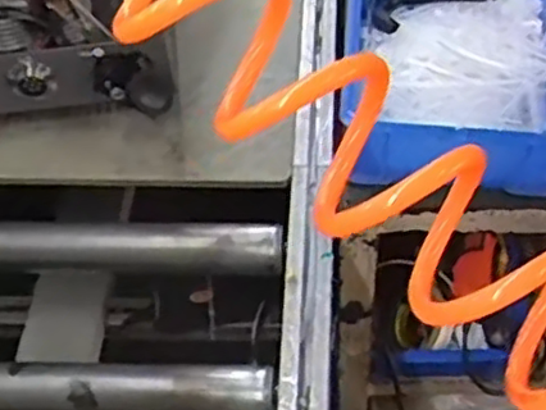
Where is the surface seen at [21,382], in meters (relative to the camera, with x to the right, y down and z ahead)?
(-0.210, 0.149, 0.701)

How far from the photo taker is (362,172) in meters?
0.753

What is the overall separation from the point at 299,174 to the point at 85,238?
0.213 meters

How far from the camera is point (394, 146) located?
71.7 centimetres

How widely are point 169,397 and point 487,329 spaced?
474 mm

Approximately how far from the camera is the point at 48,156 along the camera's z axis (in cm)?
83.3

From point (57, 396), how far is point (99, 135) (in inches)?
10.79

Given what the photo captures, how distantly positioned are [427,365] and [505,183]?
0.374 meters

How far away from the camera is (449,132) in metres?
0.692

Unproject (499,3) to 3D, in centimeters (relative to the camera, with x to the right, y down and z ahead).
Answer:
(22.3, -19.9, 79.9)

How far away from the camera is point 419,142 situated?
0.706 meters

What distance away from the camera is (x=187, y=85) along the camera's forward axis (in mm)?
884

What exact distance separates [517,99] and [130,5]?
502mm

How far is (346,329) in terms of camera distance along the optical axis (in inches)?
37.85

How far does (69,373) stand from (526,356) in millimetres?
500

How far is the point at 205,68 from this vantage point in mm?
900

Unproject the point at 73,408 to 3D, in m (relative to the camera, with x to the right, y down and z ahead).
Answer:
(-0.163, 0.167, 0.687)

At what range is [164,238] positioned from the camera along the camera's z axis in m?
0.781
